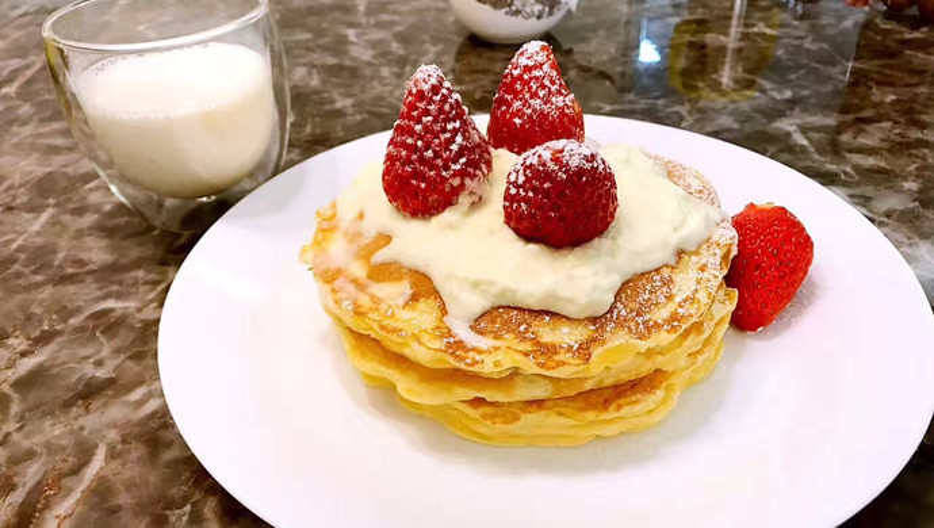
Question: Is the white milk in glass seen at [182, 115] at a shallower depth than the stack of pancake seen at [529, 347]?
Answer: No

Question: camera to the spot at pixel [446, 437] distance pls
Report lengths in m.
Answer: 0.329 metres

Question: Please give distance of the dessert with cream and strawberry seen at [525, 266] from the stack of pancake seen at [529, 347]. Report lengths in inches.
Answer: 1.0 inches

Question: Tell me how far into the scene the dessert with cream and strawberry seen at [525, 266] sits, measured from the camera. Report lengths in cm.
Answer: 32.7 centimetres

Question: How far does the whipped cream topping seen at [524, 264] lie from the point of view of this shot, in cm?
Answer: 32.7 centimetres

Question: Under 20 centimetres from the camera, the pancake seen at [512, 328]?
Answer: No

